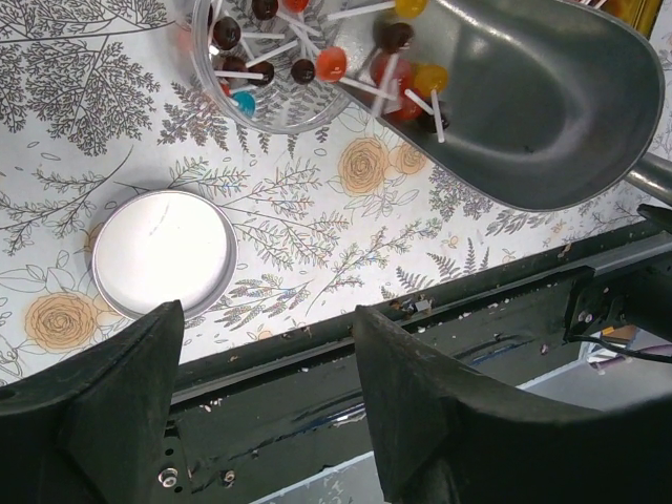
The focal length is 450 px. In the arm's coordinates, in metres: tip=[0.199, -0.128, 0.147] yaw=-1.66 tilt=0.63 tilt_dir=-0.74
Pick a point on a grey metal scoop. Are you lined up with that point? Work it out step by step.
Grey metal scoop: pixel (553, 93)
Spot straight below the gripper: (175, 209)
Error right in the image ≈ 0.160 m
Error up in the image ≈ 0.066 m
Image right, in the arm's axes = (cos(yaw), sin(yaw)) = (cos(-1.66), sin(-1.66)) = (-0.089, -0.996)
Image up, in the arm's axes = (-sin(yaw), cos(yaw)) = (0.996, -0.089)
Move = error right * image right + error up * image up = 0.160 * (-0.089, -0.996) + 0.066 * (0.996, -0.089) = (0.051, -0.165) m
Target = tip + move = (0.199, -0.128) + (0.051, -0.165) = (0.250, -0.293) m
Length of the move = sqrt(0.051^2 + (-0.165)^2) = 0.173 m
Lined up (within 0.02 m)? 0.173 >= 0.02, so no
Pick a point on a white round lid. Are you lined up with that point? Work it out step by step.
White round lid: pixel (161, 259)
Spot straight below the gripper: (175, 209)
Error right in the image ≈ -0.010 m
Error up in the image ≈ -0.031 m
Image right, in the arm's axes = (cos(yaw), sin(yaw)) = (cos(-1.66), sin(-1.66)) = (-0.089, -0.996)
Image up, in the arm's axes = (-sin(yaw), cos(yaw)) = (0.996, -0.089)
Move = error right * image right + error up * image up = -0.010 * (-0.089, -0.996) + (-0.031) * (0.996, -0.089) = (-0.030, 0.013) m
Target = tip + move = (0.199, -0.128) + (-0.030, 0.013) = (0.169, -0.115) m
Length of the move = sqrt((-0.030)^2 + 0.013^2) = 0.033 m
Lined up (within 0.02 m)? 0.033 >= 0.02, so no
